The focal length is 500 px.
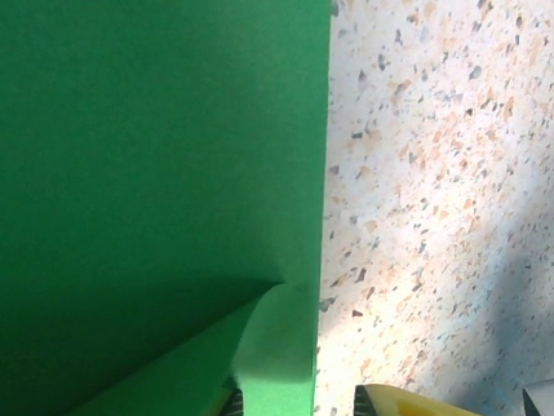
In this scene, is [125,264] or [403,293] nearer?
[125,264]

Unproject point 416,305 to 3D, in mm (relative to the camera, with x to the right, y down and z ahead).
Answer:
(35, 24, 124)

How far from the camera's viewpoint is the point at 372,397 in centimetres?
7.9

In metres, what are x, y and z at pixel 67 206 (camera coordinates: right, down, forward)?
(-0.024, 0.000, 0.057)

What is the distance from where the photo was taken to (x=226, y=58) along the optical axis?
0.063 metres

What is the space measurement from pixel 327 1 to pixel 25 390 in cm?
6.5

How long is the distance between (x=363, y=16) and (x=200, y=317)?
0.168ft

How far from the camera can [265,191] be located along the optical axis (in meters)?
0.075

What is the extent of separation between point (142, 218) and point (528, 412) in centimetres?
13.4

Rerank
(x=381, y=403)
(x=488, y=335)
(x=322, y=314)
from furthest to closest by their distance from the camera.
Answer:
(x=488, y=335), (x=322, y=314), (x=381, y=403)

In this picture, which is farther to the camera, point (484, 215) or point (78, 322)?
point (484, 215)

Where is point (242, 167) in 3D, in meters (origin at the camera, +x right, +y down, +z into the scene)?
(-0.005, -0.006, 0.071)

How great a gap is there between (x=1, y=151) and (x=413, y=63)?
6.6cm

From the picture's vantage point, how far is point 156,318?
71 millimetres

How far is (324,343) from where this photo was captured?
0.104m

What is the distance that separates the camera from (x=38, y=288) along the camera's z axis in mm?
59

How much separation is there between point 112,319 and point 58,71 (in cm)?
3.2

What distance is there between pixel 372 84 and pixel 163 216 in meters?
0.041

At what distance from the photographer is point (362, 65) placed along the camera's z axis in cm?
7.9

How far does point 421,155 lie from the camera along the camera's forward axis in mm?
99

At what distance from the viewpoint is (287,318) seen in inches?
3.57

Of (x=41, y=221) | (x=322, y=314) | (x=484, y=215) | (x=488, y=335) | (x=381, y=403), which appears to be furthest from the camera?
(x=488, y=335)

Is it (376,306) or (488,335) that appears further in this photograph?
(488,335)
